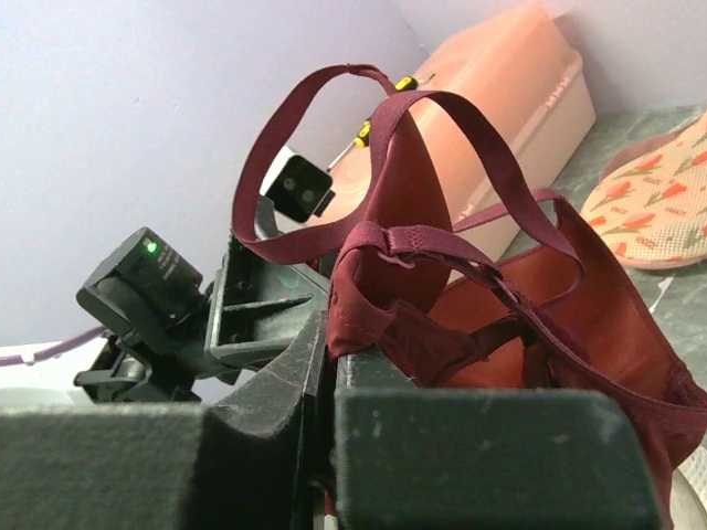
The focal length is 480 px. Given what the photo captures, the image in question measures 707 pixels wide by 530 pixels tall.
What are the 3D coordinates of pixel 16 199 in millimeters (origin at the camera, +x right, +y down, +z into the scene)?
(-452, -88, 641)

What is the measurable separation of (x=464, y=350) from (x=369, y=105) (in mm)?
791

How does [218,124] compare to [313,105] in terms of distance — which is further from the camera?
[313,105]

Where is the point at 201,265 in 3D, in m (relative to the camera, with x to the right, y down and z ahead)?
(-0.241, 0.001, 0.763)

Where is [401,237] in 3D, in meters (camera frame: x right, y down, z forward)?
(0.012, -0.007, 0.117)

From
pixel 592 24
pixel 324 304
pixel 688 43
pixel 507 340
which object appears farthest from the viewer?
pixel 592 24

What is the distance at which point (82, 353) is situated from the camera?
0.38 m

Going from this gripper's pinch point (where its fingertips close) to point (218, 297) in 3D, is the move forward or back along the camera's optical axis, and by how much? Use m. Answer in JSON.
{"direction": "forward", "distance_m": 0.100}

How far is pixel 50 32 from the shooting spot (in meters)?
0.63

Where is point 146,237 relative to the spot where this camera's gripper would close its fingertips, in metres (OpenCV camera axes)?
(-0.130, -0.035, 0.161)

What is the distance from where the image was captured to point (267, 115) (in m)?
0.78

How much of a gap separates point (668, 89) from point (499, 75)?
235 mm

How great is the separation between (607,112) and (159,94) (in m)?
0.67

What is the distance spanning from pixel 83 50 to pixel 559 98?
0.65m

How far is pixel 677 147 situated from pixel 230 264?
1.683 ft

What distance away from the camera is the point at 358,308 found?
10.4 centimetres

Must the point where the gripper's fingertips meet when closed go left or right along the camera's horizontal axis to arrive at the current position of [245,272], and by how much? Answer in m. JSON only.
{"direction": "left", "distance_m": 0.055}

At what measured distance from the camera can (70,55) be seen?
644mm

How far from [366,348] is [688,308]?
45.0 centimetres

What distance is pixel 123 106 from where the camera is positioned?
26.87 inches

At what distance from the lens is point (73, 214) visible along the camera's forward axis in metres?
0.67

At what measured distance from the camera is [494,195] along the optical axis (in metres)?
0.60

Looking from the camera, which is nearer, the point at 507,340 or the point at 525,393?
the point at 525,393

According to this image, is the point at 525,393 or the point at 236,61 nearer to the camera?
the point at 525,393

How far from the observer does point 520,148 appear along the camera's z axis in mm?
616

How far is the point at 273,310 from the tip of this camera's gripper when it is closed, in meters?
0.10

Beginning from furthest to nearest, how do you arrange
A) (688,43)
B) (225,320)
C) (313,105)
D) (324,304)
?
1. (313,105)
2. (688,43)
3. (225,320)
4. (324,304)
